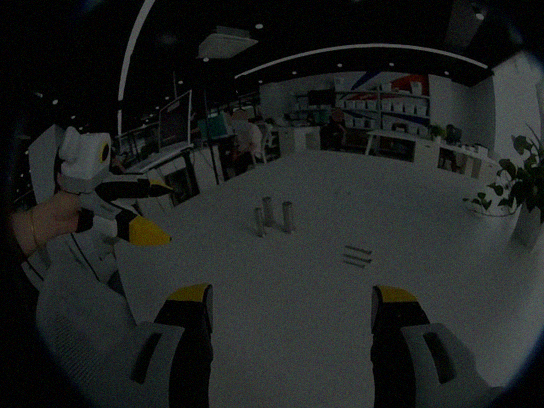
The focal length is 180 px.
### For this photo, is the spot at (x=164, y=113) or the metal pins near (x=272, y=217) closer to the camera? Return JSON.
{"estimate": "metal pins near (x=272, y=217)"}

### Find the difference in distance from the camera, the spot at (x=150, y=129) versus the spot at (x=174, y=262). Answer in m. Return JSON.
{"estimate_m": 3.12}

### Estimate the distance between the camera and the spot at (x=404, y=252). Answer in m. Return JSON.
{"estimate_m": 0.27}

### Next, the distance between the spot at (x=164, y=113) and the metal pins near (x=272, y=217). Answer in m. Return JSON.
{"estimate_m": 0.85}

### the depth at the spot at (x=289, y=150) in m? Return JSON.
{"estimate_m": 3.60}

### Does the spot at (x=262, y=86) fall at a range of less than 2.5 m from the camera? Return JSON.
{"estimate": false}

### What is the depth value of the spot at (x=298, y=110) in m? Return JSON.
{"estimate_m": 5.19}

